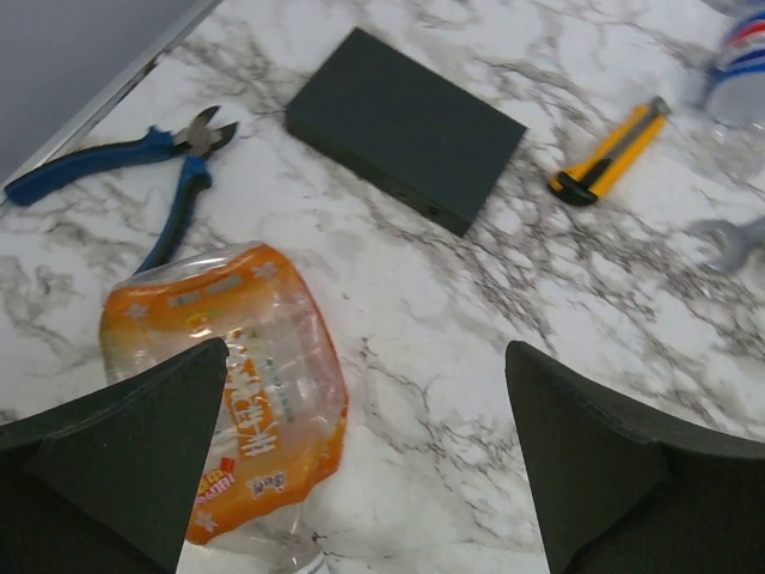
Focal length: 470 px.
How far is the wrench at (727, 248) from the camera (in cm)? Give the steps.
Actual span ≈ 4.6 cm
Edge pixels: (726, 221), (729, 274)
Span in the image = √((729 − 726)² + (274 − 221)²) = 53 px
Distance = focal length × actual span ÷ span in the image = 470 × 4.6 ÷ 53 = 40.8 cm
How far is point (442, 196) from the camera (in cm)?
33.3
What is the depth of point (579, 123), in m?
0.402
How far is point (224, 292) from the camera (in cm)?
25.5
